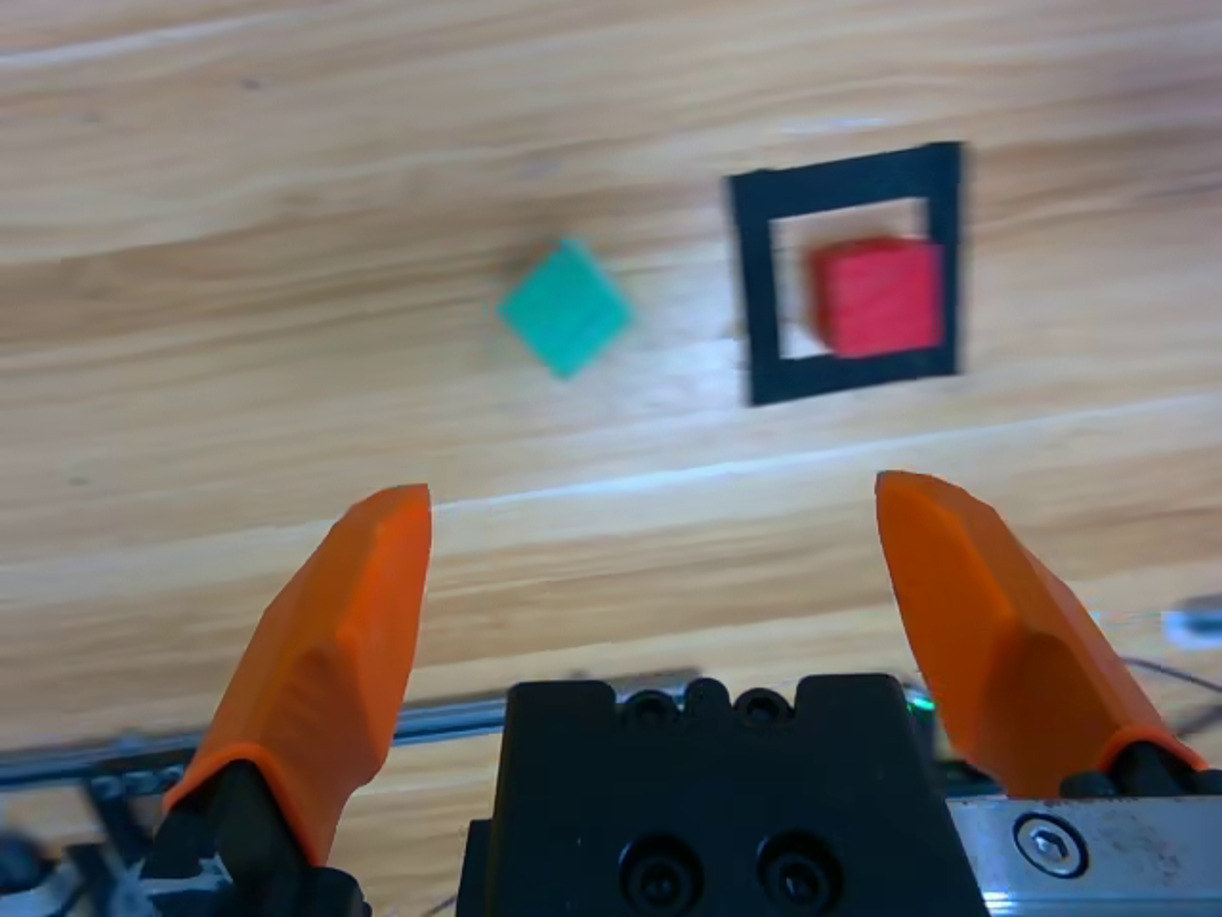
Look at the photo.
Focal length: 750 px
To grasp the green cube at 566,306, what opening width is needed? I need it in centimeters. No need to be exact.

4 cm

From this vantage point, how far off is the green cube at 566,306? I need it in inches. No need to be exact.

12 in

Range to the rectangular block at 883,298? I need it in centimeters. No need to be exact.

30 cm

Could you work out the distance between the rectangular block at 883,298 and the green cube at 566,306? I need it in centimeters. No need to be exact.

13 cm

